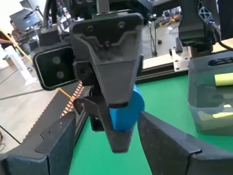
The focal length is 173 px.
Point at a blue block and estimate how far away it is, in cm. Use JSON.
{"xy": [128, 112], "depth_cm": 12.9}
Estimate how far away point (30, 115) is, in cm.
267.5
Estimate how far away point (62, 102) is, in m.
2.544
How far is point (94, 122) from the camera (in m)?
0.215
